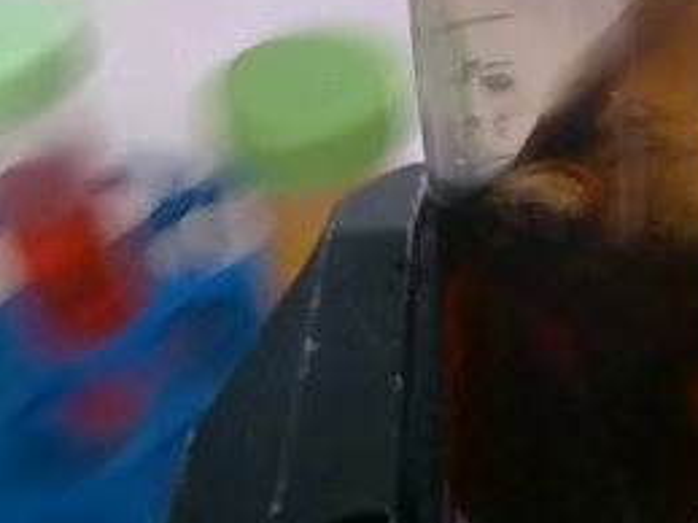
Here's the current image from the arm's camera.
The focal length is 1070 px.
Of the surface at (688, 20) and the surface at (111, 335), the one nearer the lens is the surface at (688, 20).
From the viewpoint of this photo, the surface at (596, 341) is 7.5 centimetres away.
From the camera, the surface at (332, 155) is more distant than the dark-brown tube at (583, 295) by 10.9 centimetres.
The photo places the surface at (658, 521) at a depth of 8.0 centimetres.
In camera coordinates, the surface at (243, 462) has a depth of 6.3 centimetres.
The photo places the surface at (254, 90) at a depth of 18.8 centimetres.
